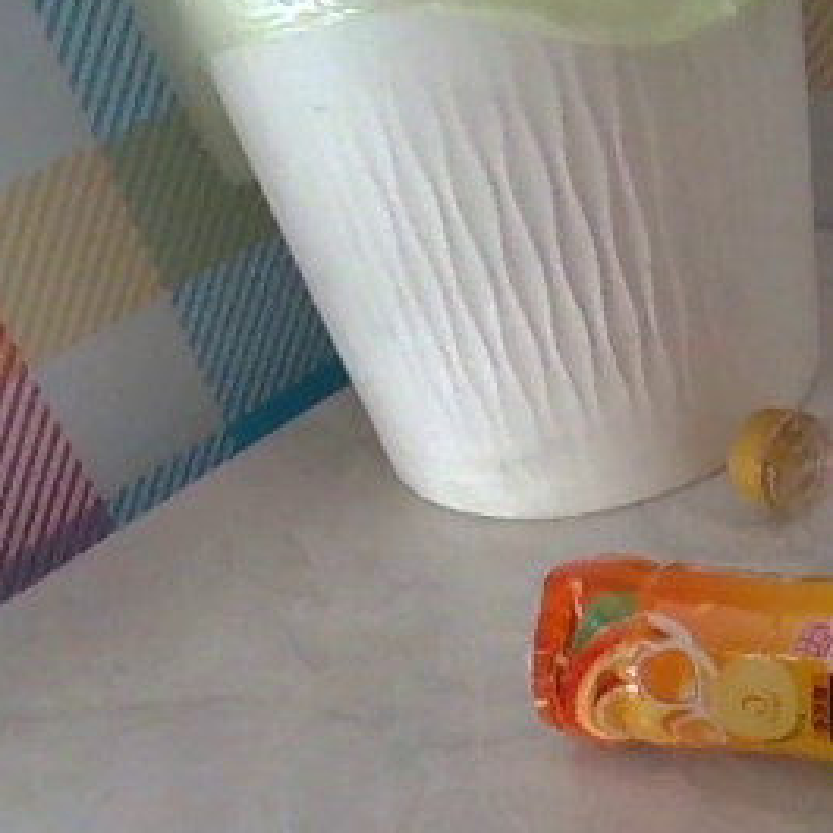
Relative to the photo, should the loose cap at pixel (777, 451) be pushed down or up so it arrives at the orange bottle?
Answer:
Down
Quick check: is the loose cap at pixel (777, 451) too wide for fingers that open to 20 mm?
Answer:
Yes
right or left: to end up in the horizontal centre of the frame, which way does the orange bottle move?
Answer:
Left
